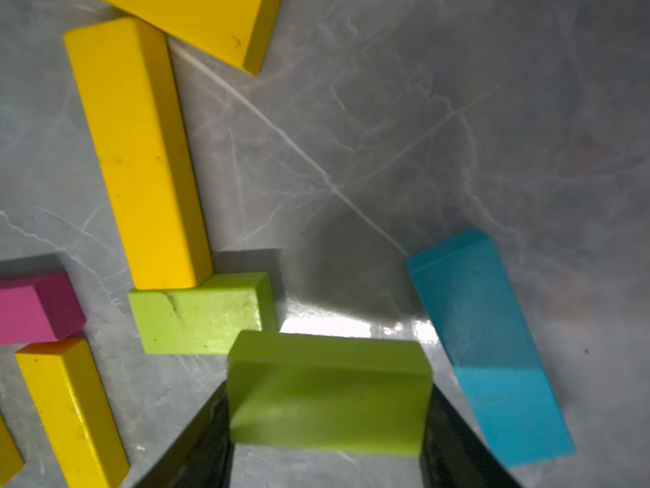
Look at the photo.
From the camera's point of view, is the spot at pixel (x=565, y=446) more than 50 mm away? Reply YES or NO. YES
The spot at pixel (x=392, y=441) — depth? Use mm. No need to be exact. 80 mm
Work out how far the spot at pixel (x=129, y=458) is from the camera's viewpoint. Use mm. No need to be exact. 167 mm
In the actual world, the spot at pixel (x=392, y=441) is how far from the spot at pixel (x=129, y=458)? Use mm. No need to be exact. 180 mm
What depth would a depth sensor at the camera report for the spot at pixel (x=510, y=25)? Use mm. No need to be exact. 88 mm
For this image, determine the depth of the spot at pixel (x=95, y=323). Use mm. No need to be exact. 142 mm
